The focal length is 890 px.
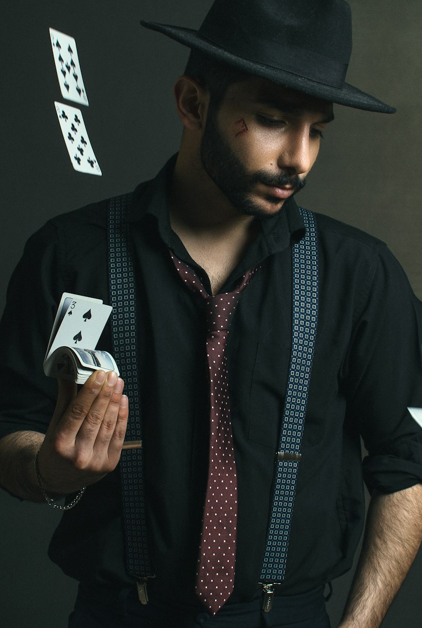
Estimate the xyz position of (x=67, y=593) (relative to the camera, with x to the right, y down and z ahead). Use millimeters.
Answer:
(-477, 929, 2953)

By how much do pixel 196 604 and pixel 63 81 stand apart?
1.03 m

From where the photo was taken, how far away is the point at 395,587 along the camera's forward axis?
72.5 inches

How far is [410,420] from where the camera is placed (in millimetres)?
1833

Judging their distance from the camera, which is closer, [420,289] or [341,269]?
[341,269]

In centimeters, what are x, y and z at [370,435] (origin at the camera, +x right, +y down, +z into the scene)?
(33, 25, 184)

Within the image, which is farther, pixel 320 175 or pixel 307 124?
pixel 320 175

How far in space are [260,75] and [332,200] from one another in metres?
1.34

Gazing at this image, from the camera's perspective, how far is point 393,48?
9.24 ft

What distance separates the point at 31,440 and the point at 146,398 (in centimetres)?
23

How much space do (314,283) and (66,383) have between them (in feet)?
1.85

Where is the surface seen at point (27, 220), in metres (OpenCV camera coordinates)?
(-0.58, -0.30, 2.83)

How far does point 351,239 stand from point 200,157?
1.14 ft

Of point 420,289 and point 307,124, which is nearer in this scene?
point 307,124

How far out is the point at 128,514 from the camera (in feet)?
5.36

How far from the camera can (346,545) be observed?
5.78 ft

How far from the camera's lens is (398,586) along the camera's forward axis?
6.07 feet

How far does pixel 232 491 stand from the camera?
163 centimetres

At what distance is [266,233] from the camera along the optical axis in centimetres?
173

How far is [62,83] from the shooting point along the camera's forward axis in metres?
1.75

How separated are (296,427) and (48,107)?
1.59m
